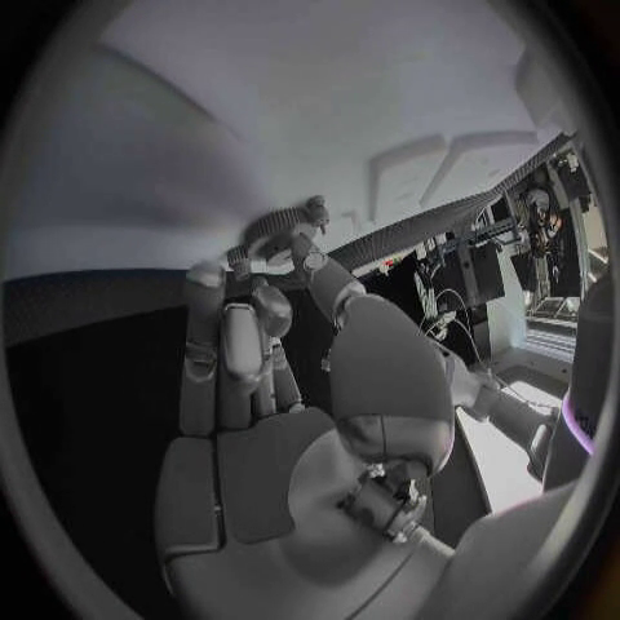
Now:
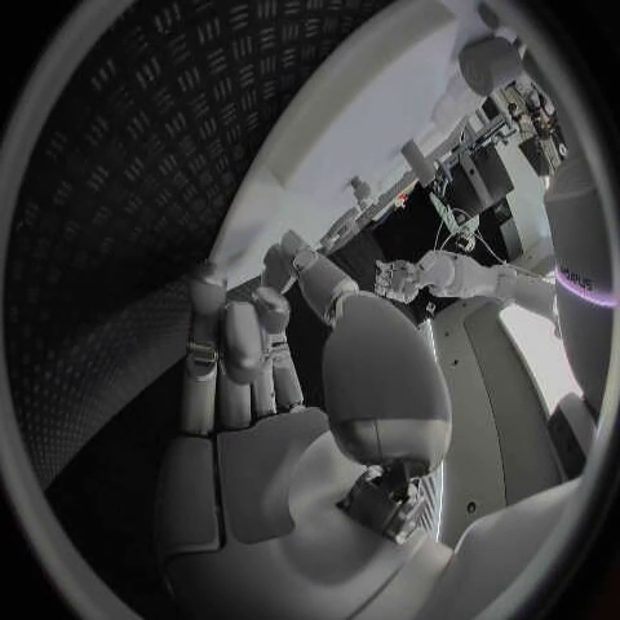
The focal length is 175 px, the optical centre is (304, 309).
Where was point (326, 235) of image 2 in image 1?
[244, 245]
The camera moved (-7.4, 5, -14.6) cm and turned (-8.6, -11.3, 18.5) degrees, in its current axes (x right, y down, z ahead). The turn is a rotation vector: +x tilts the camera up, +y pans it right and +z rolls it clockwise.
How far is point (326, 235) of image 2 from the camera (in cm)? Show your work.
Same point in image 1: (244, 245)
Lens distortion: too large to triangulate
Depth by eye ≈ 28.5 cm
